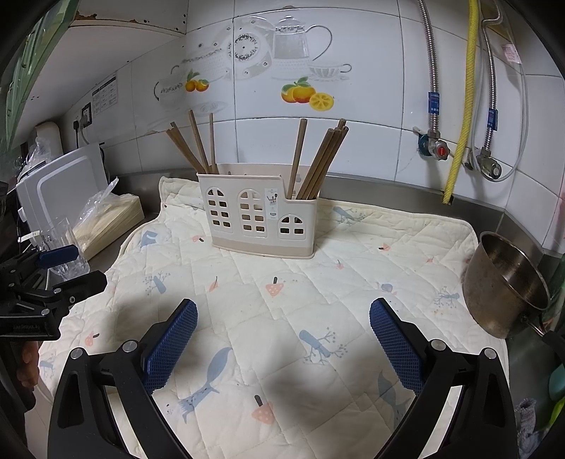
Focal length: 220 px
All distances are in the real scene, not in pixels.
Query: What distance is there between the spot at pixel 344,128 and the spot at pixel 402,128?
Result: 9.0 inches
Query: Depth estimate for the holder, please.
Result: 13.1 inches
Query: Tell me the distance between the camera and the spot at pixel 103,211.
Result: 16.9 inches
